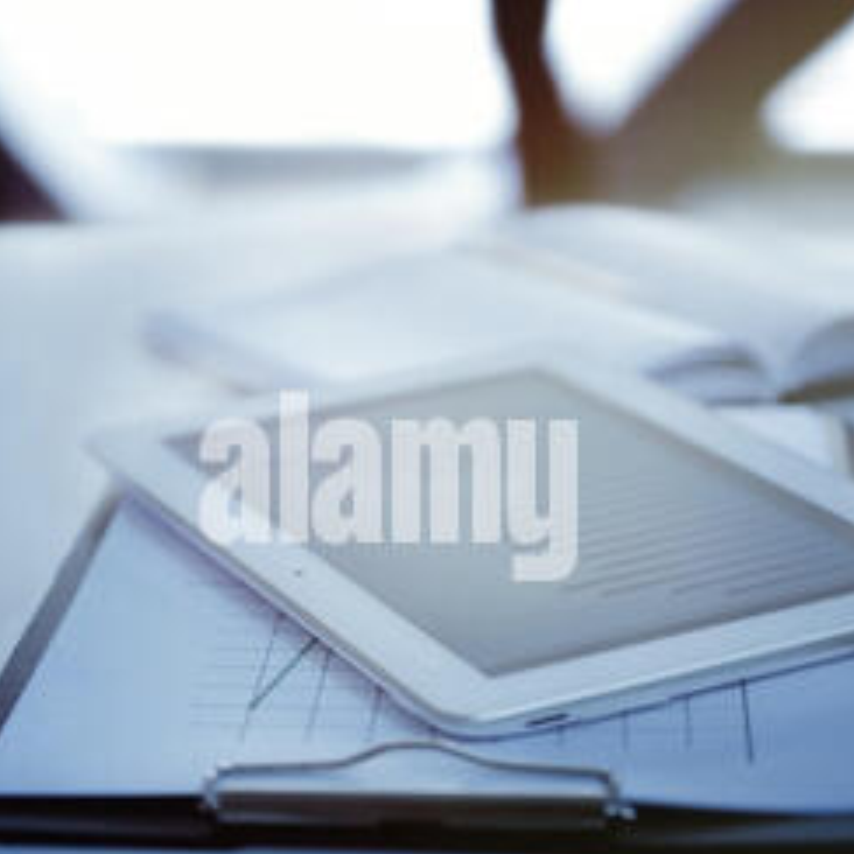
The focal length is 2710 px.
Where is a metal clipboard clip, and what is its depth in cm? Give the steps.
Pixel: (411, 803)
Edges: (204, 792), (631, 806)
Size in the image = √((631 − 204)² + (806 − 792)²) = 427 px
Real size ≈ 9.3 cm
Distance from the camera = focal length × real size / size in the image = 2710 × 9.3 / 427 = 59.0 cm
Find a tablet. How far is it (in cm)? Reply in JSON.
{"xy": [551, 537], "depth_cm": 68.4}
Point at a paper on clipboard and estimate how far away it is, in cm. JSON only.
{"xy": [306, 705], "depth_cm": 63.2}
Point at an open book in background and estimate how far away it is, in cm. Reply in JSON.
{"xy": [607, 313], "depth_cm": 88.7}
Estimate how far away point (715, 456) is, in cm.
73.1
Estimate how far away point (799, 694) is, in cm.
63.0
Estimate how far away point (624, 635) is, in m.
0.63
